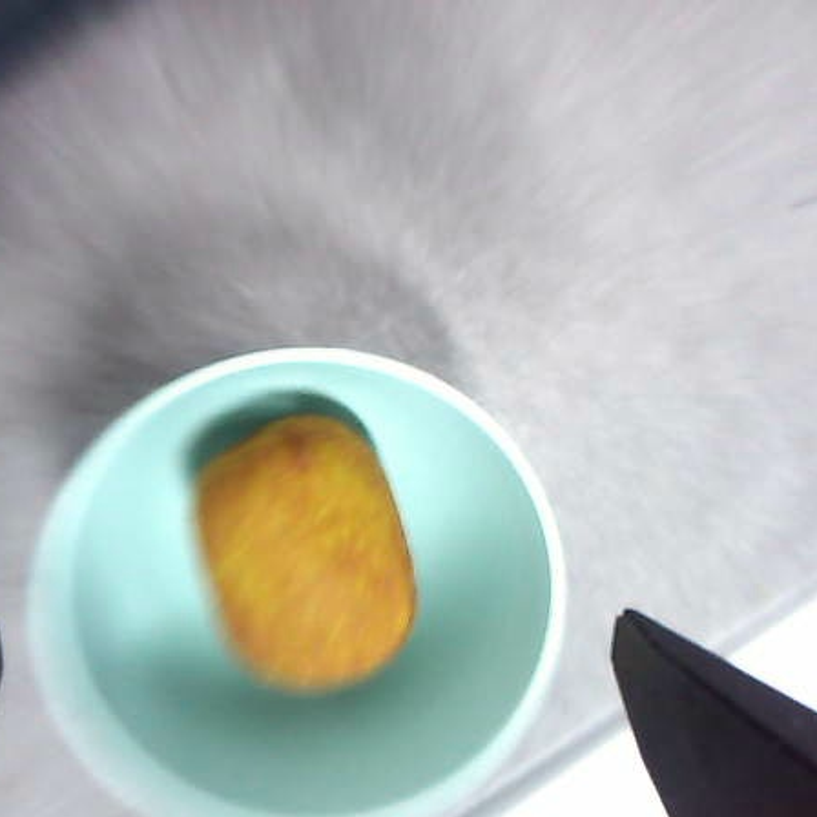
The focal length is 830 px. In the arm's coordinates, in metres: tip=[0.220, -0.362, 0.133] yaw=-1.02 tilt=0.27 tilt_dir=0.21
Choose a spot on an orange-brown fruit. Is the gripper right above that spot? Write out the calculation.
Orange-brown fruit: at (303, 538)
Spot straight below the gripper: (288, 532)
Offset right in the image ≈ 0.004 m
Offset up in the image ≈ -0.001 m
Image right, in the arm's axes = (cos(yaw), sin(yaw)) = (cos(-1.02), sin(-1.02)) = (0.523, -0.852)
Image up, in the arm's axes = (-sin(yaw), cos(yaw)) = (0.852, 0.523)
Move = offset right × image right + offset up × image up = 0.004 × (0.523, -0.852) + (-0.001) × (0.852, 0.523) = (0.001, -0.004) m
Goal = tip + move = (0.220, -0.362) + (0.001, -0.004) = (0.221, -0.366) m
Distance to move = √(0.001² + (-0.004)²) = 0.004 m
Lined up (within 0.02 m)? 0.004 < 0.02, so yes
